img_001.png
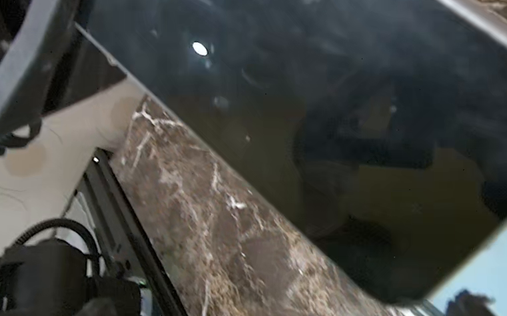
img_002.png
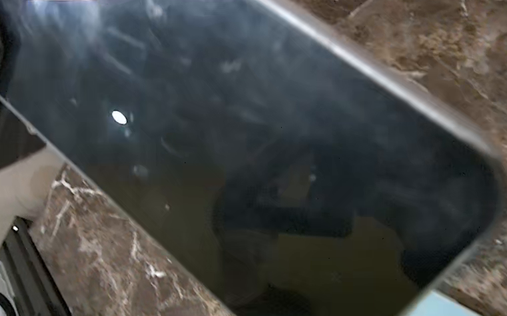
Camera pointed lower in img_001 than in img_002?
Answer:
yes
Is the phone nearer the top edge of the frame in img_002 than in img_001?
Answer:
no
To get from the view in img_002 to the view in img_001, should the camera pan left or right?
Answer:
left
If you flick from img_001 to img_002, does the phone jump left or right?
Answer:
left
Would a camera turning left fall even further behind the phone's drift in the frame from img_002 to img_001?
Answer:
yes
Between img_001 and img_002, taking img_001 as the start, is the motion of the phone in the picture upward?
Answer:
no
